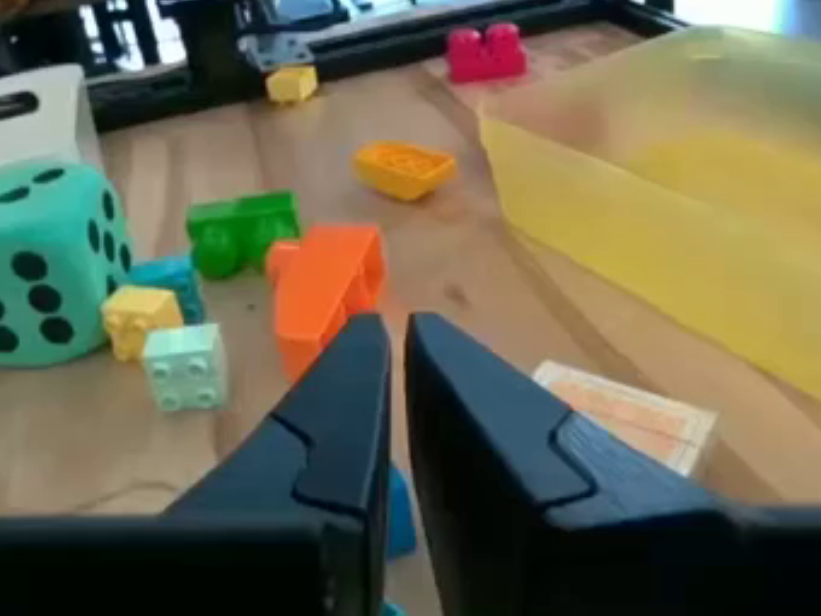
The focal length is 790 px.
How far away from the viewer does the pale green block near column 184, row 349 sit? Use meters. Answer in a sentence.
The distance between the lens and the pale green block near column 184, row 349 is 0.337 metres.
L/R offset to the pale green block near column 184, row 349 from the tips? Use meters. Answer in a sentence.
I need to move sideways to line up with the pale green block near column 184, row 349, and the move is 0.075 metres to the left.
